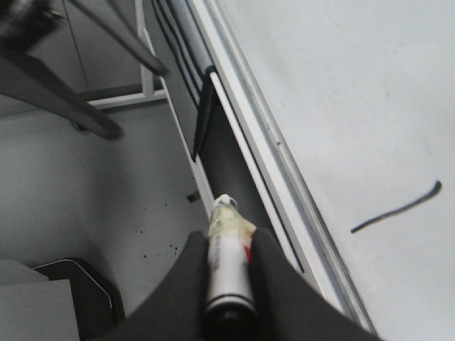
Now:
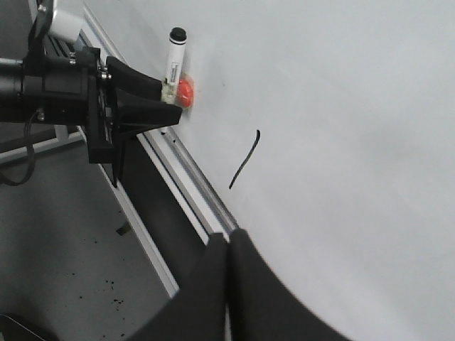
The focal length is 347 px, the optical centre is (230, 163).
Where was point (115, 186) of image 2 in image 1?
[194, 160]
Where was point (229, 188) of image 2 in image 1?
[352, 232]
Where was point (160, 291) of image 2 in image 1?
hidden
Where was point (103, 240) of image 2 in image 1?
[173, 204]
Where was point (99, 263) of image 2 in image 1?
[166, 226]
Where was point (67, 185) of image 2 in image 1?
[146, 142]
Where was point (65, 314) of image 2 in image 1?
[128, 270]
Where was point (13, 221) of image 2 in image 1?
[93, 169]
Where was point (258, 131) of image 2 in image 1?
[439, 182]
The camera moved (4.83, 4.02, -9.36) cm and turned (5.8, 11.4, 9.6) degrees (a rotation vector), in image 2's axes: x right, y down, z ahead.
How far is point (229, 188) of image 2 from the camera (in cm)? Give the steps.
Same point in image 1: (352, 232)
Lens distortion: small
With the camera's turn undone = (352, 232) rotated by (-5.8, -11.4, -9.6) degrees = (293, 249)
Disparity in x = 293 - 229 = 64 px
Pixels from centre = 293 - 230 = 63 px
Depth = (focal length × move right - pixels from centre × move ahead) / disparity = (347 × 4.83 - 63 × (-9.36)) / 64 = (1676.01 - (-589.68)) / 64 = 2265.69 / 64 = 35.4 cm
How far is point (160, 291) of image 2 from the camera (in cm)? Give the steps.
Same point in image 1: hidden, so can't triangulate
Depth by eye ≈ 112.7 cm
